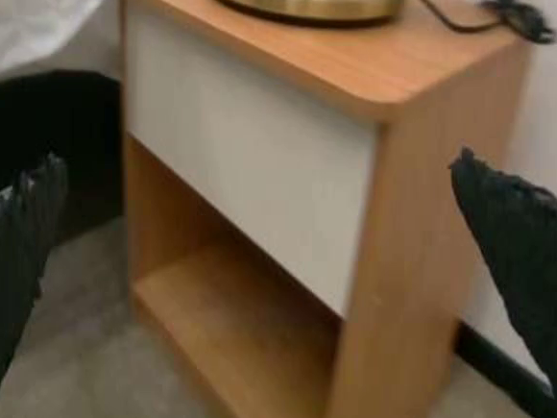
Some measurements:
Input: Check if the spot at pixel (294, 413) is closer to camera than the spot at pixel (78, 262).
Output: yes
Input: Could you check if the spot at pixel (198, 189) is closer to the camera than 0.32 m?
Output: no
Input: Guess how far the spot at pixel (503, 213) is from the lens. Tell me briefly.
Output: Roughly 0.111 m from the viewpoint.
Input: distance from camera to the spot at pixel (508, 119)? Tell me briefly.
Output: It's 0.549 m away.
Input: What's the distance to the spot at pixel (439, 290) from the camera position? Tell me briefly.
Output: It's 0.573 m away.
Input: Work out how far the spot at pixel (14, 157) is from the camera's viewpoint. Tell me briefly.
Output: It's roughly 0.625 m from the lens.
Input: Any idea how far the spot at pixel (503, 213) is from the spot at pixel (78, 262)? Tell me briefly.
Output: Somewhere around 0.857 m.
